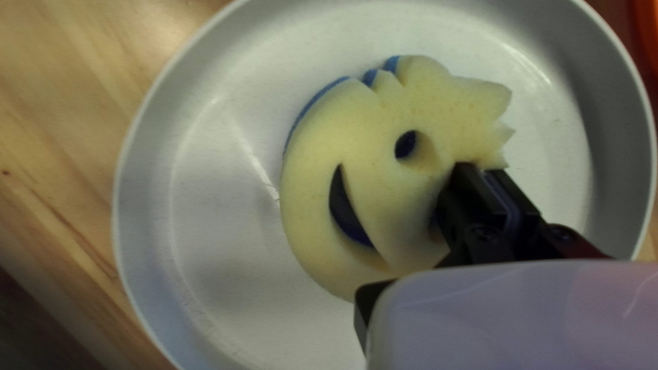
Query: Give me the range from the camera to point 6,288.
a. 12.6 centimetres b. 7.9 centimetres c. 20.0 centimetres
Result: c.
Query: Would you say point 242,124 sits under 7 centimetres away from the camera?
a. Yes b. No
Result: b.
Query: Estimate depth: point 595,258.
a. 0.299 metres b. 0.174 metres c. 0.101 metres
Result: c.
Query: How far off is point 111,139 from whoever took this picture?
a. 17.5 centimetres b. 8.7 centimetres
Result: a.
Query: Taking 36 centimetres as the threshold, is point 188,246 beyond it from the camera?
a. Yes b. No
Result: b.
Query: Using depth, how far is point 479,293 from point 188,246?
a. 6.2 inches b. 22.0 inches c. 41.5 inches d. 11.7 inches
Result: a.
